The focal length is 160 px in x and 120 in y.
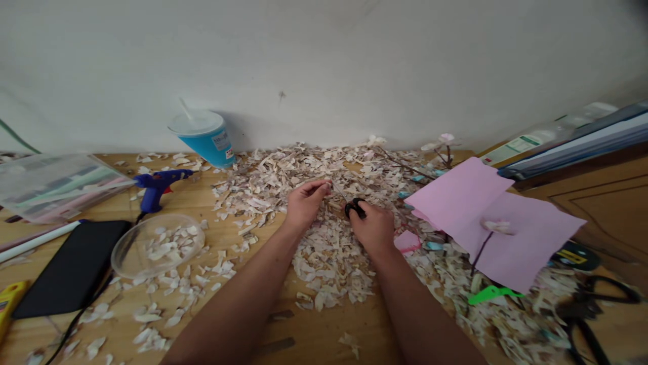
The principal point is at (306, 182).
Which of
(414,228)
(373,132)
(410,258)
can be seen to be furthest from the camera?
(373,132)

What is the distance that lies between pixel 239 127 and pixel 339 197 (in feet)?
1.05

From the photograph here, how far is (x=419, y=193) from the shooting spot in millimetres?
329

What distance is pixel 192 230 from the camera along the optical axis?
0.31 m

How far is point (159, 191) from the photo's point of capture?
310 millimetres

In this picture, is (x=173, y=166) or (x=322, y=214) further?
(x=173, y=166)

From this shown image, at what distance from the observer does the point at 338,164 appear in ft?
1.41

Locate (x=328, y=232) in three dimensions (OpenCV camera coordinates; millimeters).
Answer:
(44, 135, 328)

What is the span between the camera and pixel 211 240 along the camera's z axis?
305 millimetres

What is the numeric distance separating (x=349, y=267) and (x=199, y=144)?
41.6 cm

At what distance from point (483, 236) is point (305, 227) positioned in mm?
369

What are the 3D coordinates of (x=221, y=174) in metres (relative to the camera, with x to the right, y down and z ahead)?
(-0.214, -0.024, 0.400)

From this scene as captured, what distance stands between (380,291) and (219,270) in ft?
0.91

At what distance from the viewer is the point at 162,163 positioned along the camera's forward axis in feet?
1.32

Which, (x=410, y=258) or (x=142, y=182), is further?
(x=410, y=258)

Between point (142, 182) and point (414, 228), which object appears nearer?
point (142, 182)

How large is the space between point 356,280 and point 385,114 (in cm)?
53.1

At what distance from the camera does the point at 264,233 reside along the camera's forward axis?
1.056 ft

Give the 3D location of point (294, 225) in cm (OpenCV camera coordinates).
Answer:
(-2.2, 9.9, 27.4)

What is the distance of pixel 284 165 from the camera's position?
0.41 meters

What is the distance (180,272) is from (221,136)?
0.33m

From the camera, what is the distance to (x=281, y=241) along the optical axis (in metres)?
0.26

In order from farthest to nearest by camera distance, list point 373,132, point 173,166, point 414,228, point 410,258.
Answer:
point 373,132
point 173,166
point 414,228
point 410,258
